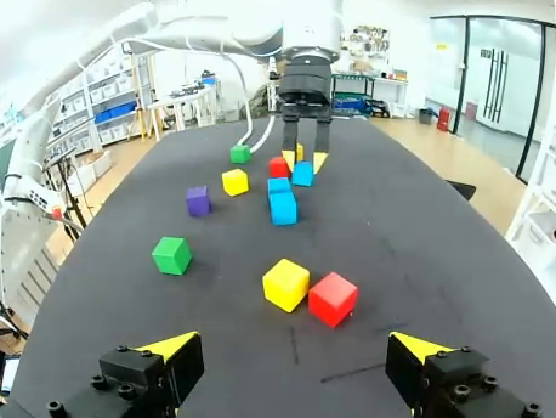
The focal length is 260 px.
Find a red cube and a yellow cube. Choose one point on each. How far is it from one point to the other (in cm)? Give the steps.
Red cube: at (333, 297), depth: about 20.3 cm
Yellow cube: at (287, 282), depth: about 21.5 cm
Gap in the image plane: about 3.9 cm
Depth gap = 21.5 - 20.3 = 1.2 cm
Straight-line distance = sqrt(gap in the image plane^2 + depth gap^2) = sqrt(3.9^2 + 1.2^2) = 4.1 cm
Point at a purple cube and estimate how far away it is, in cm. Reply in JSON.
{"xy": [197, 197], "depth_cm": 32.8}
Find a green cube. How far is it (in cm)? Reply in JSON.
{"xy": [172, 255], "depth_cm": 23.9}
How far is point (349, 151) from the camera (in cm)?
53.6
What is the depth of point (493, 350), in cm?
18.4
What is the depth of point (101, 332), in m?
0.192
